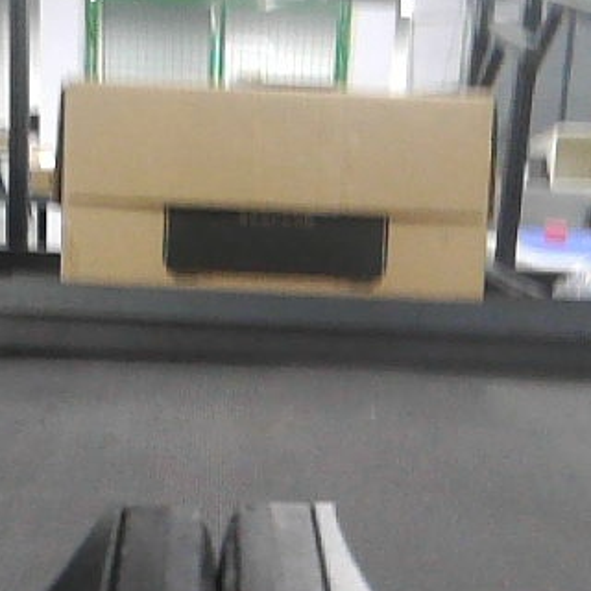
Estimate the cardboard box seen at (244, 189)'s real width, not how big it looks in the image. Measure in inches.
8.4 inches, roughly.
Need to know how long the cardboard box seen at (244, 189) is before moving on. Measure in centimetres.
About 46.4 centimetres, I think.
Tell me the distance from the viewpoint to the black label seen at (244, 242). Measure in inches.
About 39.0 inches from the camera.
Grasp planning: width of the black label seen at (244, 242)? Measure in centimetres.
About 6.6 centimetres across.
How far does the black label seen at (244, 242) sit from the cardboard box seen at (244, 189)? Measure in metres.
0.058 metres or so.
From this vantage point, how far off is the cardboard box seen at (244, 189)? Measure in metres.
0.981 metres or so.
